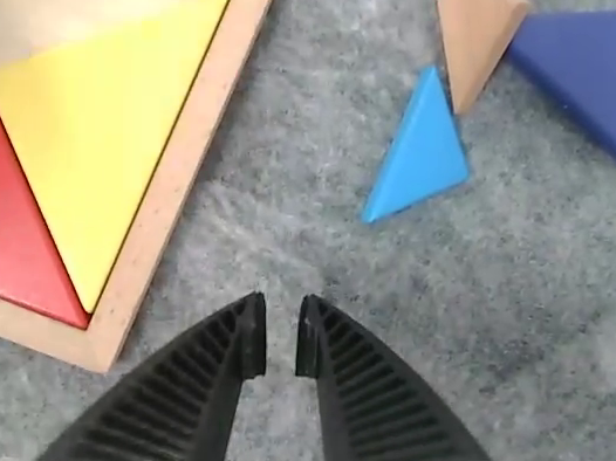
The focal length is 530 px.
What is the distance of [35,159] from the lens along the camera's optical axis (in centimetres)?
14.0

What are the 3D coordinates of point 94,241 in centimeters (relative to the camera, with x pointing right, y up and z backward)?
(-5.8, -0.3, -14.3)

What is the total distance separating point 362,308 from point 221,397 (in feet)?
0.225

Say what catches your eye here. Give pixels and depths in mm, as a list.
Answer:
- tan triangle (473, 22): 151 mm
- tray (172, 184): 146 mm
- dark blue triangle (590, 69): 158 mm
- light blue triangle (421, 151): 152 mm

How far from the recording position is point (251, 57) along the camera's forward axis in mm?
156

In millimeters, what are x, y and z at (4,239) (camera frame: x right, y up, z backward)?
(-80, -2, -139)

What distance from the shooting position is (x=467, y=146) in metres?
0.164

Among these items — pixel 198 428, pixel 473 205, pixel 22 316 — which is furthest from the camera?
pixel 473 205

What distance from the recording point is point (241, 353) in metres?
0.116

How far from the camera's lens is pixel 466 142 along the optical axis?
16.4 centimetres

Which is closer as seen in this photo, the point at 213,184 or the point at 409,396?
the point at 409,396

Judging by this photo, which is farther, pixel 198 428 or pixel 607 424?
pixel 607 424

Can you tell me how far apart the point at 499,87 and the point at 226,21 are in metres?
0.085

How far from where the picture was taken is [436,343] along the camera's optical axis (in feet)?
0.539

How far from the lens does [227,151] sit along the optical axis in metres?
0.156

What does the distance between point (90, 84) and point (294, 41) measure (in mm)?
59

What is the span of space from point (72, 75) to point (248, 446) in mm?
117

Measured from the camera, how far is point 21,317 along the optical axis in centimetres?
14.2
